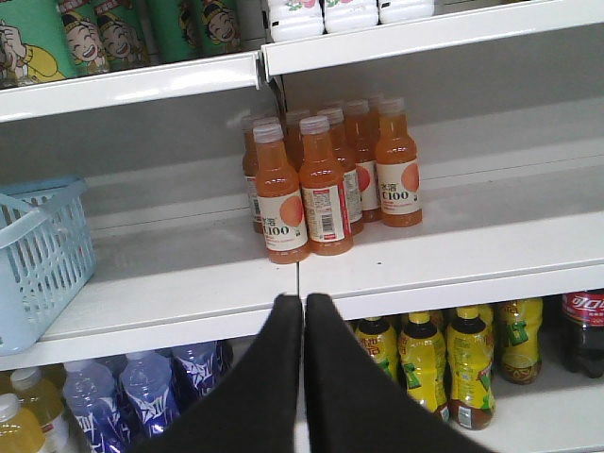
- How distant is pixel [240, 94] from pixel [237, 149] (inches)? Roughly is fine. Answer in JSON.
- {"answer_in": 4}
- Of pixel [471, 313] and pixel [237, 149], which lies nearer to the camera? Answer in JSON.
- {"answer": "pixel [471, 313]"}
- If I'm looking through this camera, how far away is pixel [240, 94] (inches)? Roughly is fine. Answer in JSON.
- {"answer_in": 33}
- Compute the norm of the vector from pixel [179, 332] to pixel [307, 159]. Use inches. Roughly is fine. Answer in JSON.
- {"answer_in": 11}
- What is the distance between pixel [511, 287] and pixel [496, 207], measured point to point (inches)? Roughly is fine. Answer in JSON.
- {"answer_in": 9}
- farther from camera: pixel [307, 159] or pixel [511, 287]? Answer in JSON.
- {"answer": "pixel [307, 159]"}
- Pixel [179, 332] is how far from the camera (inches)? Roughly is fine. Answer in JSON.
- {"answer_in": 23}
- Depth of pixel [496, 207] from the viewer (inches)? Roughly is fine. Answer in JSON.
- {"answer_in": 30}
